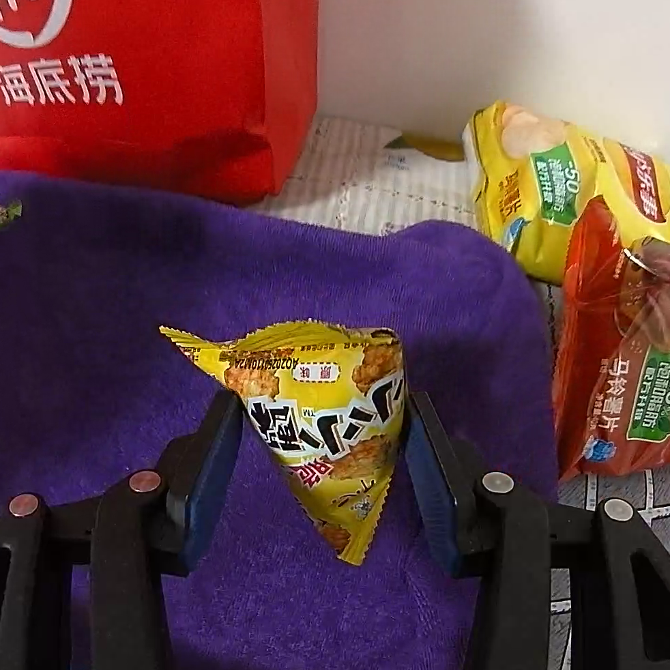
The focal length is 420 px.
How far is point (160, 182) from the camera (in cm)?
20.3
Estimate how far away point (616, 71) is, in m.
0.20
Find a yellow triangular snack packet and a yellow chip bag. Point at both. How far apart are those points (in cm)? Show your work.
Yellow triangular snack packet: at (315, 417), depth ≈ 9.1 cm
Yellow chip bag: at (567, 185), depth ≈ 17.6 cm
Gap in the image plane ≈ 14.6 cm
Depth gap = 17.6 - 9.1 = 8.5 cm
Straight-line distance = √(gap in the image plane² + depth gap²) = √(14.6² + 8.5²) = 16.9 cm
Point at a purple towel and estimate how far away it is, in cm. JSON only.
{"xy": [76, 322], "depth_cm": 18.0}
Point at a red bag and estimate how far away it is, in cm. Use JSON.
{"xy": [124, 1], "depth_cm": 11.5}
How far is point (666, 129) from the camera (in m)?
0.22
